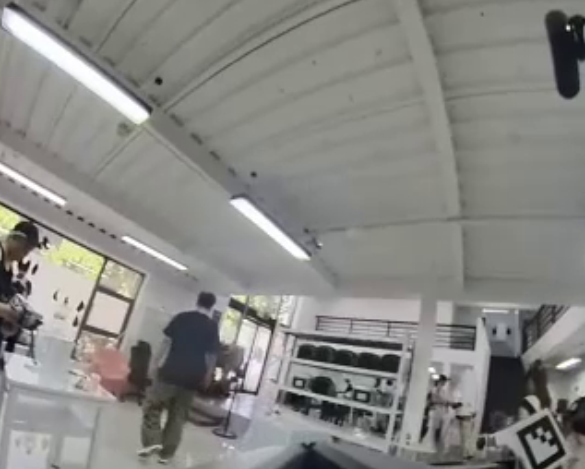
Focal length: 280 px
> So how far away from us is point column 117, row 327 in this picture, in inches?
I'd estimate 188.6 inches.
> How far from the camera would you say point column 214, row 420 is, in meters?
3.940 meters.
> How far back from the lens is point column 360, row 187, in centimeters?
It's about 261.7 centimeters away.
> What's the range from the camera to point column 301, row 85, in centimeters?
The camera is 189.4 centimeters from point column 301, row 85.
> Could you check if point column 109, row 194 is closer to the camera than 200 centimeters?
no
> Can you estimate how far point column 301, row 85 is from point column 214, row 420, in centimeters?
They're about 484.4 centimeters apart.
